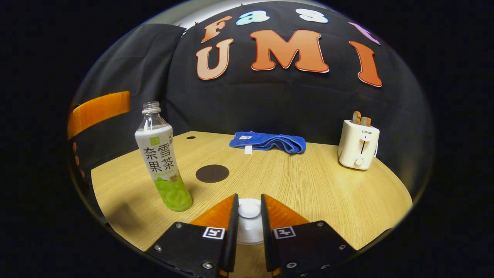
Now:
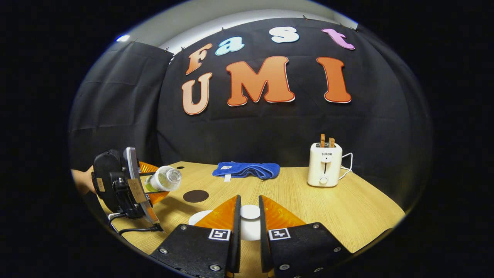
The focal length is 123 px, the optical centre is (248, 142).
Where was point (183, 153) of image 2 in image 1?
[194, 122]
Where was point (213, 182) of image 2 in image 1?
[232, 155]
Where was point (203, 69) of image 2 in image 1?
[222, 36]
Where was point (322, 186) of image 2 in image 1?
[356, 168]
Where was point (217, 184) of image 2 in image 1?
[237, 157]
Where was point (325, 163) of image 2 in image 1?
[363, 142]
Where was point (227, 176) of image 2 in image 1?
[248, 147]
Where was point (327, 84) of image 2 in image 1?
[361, 65]
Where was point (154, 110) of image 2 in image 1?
[164, 79]
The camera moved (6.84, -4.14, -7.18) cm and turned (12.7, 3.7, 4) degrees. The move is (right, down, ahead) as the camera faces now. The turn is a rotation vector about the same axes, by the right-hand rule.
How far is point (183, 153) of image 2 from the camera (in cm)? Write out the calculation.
Match in image 1: (194, 122)
Lens distortion: too large to triangulate
Estimated depth: about 78.1 cm
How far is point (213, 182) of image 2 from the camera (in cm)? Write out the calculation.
Match in image 1: (232, 155)
Lens distortion: too large to triangulate
Estimated depth: about 47.1 cm
